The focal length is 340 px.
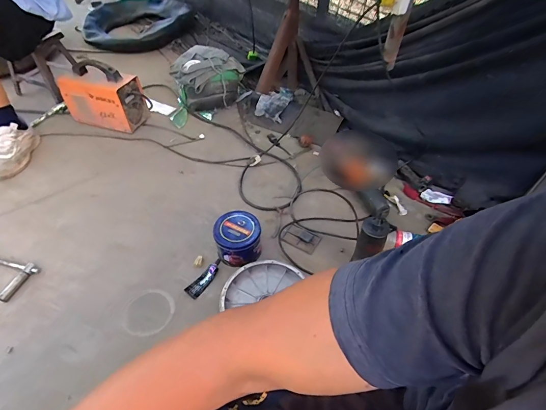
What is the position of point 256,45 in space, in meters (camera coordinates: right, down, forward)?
(-0.067, -0.664, 1.407)

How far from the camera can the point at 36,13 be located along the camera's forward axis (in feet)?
3.53

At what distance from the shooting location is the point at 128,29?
5.515ft

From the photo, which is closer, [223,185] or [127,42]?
[223,185]

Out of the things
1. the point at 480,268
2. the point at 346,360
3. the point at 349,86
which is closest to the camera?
the point at 480,268

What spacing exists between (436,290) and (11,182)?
1.29m

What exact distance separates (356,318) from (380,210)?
0.73 meters

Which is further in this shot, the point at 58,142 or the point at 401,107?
the point at 58,142

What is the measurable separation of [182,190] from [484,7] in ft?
2.88

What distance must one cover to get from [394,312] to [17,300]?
939 mm

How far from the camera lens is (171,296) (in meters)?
0.83

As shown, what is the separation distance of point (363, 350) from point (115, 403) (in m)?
0.23

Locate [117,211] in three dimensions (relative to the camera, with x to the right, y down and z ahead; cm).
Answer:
(-46.9, 2.1, 101.7)

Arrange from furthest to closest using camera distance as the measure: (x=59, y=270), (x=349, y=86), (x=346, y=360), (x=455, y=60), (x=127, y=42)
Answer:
(x=127, y=42) → (x=349, y=86) → (x=59, y=270) → (x=455, y=60) → (x=346, y=360)

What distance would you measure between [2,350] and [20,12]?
0.99m

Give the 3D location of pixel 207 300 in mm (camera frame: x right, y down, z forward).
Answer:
(-157, 227, 805)

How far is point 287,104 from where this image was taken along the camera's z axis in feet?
3.93

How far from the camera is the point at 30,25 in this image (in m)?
1.10

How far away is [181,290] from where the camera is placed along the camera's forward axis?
0.84m

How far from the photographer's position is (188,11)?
1.51 metres

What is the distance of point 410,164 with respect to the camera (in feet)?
3.28

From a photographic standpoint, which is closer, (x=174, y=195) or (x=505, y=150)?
(x=505, y=150)

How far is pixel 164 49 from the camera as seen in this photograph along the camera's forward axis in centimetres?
161.0
